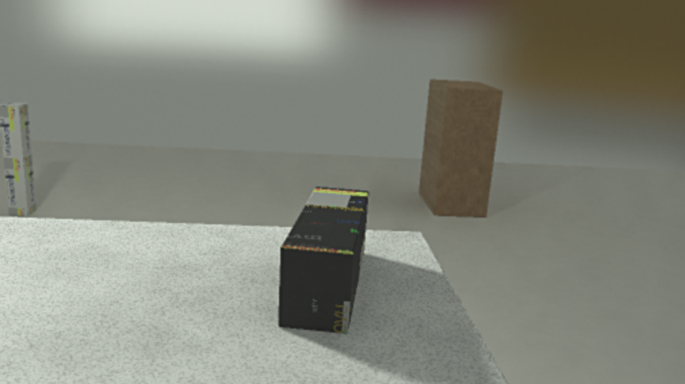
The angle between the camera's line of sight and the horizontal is 15 deg.
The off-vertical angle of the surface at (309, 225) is 90 deg.
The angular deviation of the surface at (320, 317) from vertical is 0 deg.
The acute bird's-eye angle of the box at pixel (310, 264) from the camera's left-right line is 84 deg.
